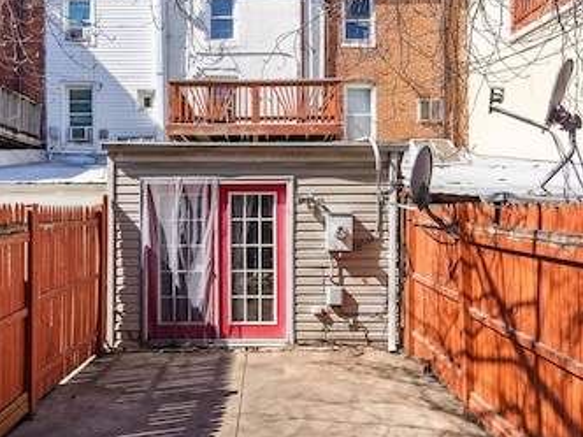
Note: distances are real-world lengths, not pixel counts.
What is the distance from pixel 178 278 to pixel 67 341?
5.67ft

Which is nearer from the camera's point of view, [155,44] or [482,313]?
[482,313]

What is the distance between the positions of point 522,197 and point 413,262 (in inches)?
69.9

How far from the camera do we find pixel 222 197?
825 cm

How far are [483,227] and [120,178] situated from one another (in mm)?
4578

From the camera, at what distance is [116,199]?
26.8 feet

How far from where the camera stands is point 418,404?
242 inches

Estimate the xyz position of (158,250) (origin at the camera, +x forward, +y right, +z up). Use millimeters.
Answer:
(8229, -1645, -384)

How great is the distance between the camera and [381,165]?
8225 mm

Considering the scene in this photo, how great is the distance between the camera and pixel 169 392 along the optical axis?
20.8 feet

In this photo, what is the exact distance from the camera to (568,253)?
4014 millimetres

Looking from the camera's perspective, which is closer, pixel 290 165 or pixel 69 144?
pixel 290 165

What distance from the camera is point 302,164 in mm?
8256

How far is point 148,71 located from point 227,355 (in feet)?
34.6

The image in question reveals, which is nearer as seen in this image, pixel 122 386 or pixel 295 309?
pixel 122 386

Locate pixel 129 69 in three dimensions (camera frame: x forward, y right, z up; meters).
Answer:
(16.53, -4.13, 3.79)

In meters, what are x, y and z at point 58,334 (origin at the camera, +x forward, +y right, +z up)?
(6.60, -2.31, -1.14)

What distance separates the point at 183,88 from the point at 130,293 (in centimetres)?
473

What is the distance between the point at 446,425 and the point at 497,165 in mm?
6204

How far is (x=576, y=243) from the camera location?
391 cm

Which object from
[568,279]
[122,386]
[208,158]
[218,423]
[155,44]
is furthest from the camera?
[155,44]

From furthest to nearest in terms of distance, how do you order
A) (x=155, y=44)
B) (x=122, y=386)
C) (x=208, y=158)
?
1. (x=155, y=44)
2. (x=208, y=158)
3. (x=122, y=386)

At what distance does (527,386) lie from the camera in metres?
4.69
